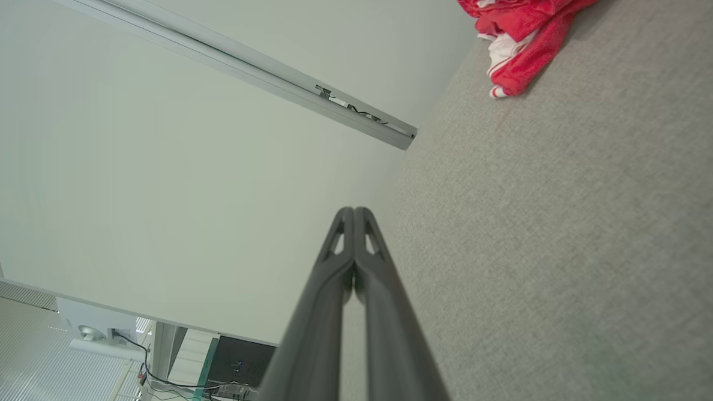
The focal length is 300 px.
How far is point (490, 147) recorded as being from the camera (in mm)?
237

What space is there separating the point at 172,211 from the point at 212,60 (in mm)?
438

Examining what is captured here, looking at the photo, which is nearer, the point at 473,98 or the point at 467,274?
the point at 467,274

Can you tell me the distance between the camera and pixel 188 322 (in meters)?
1.097

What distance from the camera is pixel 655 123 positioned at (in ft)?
0.442

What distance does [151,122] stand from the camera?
673 millimetres

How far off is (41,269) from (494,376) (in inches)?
53.82

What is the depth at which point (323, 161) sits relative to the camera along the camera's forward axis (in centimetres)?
74.3

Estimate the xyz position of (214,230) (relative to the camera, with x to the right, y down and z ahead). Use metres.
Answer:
(-0.416, 0.088, 0.859)

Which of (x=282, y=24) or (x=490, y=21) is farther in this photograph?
(x=282, y=24)

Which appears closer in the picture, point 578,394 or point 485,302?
point 578,394

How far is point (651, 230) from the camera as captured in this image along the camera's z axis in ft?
0.405

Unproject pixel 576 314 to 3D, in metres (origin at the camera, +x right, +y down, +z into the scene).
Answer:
(0.107, 0.055, 0.140)

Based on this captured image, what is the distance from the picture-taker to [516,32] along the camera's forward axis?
20.7 centimetres

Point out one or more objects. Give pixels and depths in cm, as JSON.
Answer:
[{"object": "garment", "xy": [527, 23], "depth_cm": 20.0}]

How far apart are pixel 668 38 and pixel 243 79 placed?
0.656 m

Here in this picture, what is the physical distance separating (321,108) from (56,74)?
1.886 feet

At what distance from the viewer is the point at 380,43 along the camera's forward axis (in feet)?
1.959
